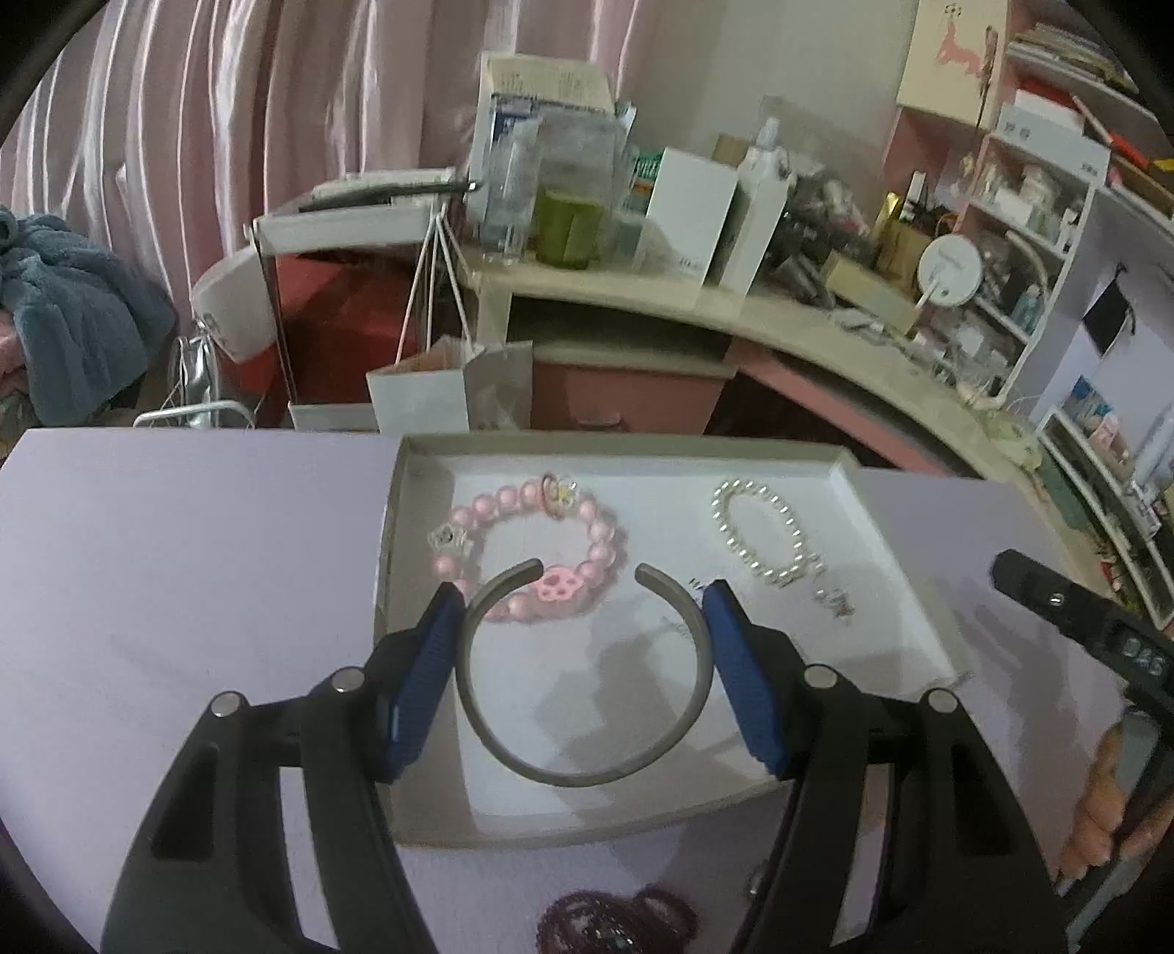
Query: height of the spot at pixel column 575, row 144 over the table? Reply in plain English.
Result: It's 16.7 centimeters up.
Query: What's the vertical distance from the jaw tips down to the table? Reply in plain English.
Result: I'd estimate 6.7 centimeters.
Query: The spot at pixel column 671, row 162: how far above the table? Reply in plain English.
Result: It's 17.0 centimeters up.
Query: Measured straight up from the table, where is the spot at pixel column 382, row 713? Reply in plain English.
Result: Its height is 10.1 centimeters.
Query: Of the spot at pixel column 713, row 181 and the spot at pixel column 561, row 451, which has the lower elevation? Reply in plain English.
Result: The spot at pixel column 561, row 451 is lower.
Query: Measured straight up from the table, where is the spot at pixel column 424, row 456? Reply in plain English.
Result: Its height is 1.7 centimeters.
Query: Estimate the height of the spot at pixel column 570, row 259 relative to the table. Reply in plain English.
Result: It's 2.0 centimeters up.
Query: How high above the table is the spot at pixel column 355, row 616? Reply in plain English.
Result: Its height is 0.0 centimeters.
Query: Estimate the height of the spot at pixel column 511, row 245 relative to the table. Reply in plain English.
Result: Its height is 2.8 centimeters.
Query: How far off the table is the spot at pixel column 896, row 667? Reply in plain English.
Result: It's 0.0 centimeters up.
